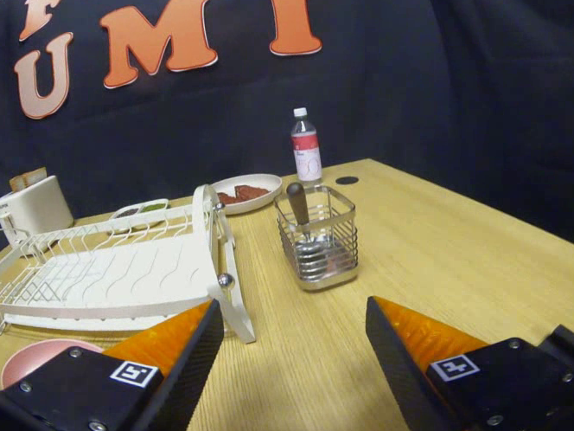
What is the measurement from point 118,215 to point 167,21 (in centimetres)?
62.4

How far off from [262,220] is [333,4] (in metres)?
0.747

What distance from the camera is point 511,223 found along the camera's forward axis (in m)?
0.309

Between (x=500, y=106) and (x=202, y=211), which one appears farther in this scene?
(x=500, y=106)

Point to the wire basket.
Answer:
(319, 240)

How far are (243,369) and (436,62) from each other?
1042 mm

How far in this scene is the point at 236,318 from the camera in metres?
0.203

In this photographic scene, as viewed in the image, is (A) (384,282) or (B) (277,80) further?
(B) (277,80)

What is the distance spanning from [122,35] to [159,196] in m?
0.576

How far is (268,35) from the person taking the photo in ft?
2.065

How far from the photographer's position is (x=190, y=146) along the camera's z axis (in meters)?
0.732

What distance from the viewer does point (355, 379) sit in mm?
168

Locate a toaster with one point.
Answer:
(31,208)

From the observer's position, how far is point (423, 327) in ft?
0.352

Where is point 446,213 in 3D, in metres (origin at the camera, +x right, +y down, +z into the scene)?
(0.246, 0.001, 0.390)

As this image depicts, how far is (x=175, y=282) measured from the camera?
0.322m

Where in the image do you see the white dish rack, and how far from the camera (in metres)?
[100,273], 0.354 metres

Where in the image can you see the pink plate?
(35, 359)

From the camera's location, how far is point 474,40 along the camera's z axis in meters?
0.546

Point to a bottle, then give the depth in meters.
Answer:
[306, 147], 0.593 meters

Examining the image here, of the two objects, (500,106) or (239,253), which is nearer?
(239,253)

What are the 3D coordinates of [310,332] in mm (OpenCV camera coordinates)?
(20, 116, 224)
